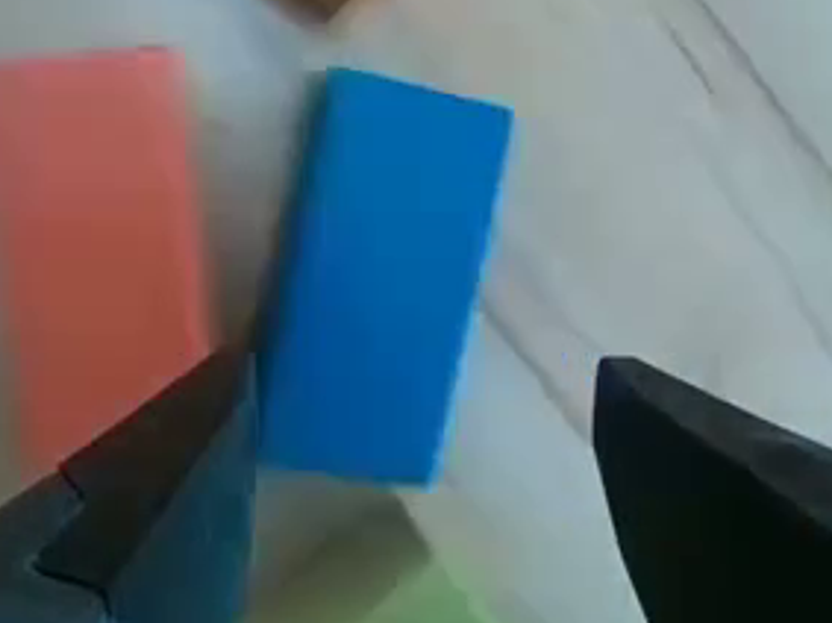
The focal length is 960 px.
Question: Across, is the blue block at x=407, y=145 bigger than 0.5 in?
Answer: yep

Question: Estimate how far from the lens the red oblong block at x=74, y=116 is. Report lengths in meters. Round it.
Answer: 0.14 m

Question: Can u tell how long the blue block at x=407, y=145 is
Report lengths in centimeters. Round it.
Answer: 6 cm

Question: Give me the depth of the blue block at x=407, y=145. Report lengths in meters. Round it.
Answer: 0.15 m

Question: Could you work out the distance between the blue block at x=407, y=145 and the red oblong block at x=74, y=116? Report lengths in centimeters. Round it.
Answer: 5 cm

